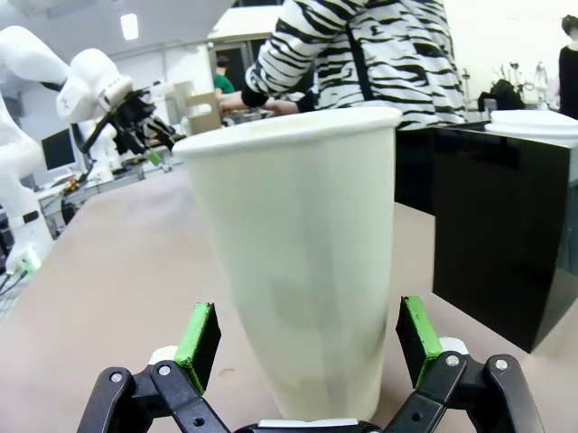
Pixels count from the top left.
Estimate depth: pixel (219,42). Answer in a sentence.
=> I'd estimate 5.61 m.
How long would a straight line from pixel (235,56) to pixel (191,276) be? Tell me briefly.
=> Around 6.36 m, point to point.
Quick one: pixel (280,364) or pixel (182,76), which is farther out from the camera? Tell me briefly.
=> Pixel (182,76), I'd say.
